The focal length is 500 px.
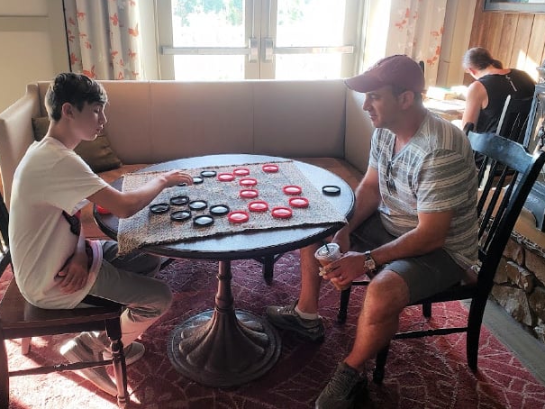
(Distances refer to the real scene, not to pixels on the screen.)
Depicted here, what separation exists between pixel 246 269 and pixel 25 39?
2.26 m

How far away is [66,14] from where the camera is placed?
3309 millimetres

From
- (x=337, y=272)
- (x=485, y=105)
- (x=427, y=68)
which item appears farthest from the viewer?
(x=427, y=68)

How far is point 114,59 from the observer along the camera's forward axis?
339cm

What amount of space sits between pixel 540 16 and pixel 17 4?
3.28 meters

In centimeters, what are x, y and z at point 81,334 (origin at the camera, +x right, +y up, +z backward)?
(-68, -46, -174)

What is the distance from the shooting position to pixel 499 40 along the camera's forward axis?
3.37 meters

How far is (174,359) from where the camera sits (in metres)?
1.91

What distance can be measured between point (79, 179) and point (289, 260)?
4.95 feet

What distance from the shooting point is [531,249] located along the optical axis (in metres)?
2.15

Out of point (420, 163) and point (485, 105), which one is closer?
point (420, 163)

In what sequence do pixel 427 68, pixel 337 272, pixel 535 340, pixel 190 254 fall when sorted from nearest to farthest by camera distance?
pixel 190 254 < pixel 337 272 < pixel 535 340 < pixel 427 68

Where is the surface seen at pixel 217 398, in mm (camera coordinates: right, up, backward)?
(-193, -680, -1738)

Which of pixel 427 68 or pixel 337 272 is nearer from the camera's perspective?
pixel 337 272

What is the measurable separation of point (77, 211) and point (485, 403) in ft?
4.95

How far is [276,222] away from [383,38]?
2.75 meters

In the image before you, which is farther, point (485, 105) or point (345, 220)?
point (485, 105)

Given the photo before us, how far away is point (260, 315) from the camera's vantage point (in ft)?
7.19

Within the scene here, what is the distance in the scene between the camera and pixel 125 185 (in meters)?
1.81

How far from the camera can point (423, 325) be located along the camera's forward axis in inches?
85.2

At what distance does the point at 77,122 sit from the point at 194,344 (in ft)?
3.21

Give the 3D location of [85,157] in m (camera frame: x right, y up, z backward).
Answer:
(-1.02, 0.26, -2.68)

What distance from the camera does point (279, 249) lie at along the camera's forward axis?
4.50 feet
